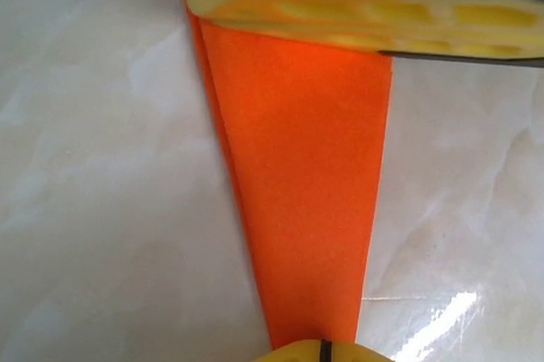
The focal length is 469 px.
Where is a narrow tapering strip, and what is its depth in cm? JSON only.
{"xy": [305, 171], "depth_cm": 9.6}
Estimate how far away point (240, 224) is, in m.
0.093
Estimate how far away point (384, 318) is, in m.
0.101
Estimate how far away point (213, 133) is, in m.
0.092
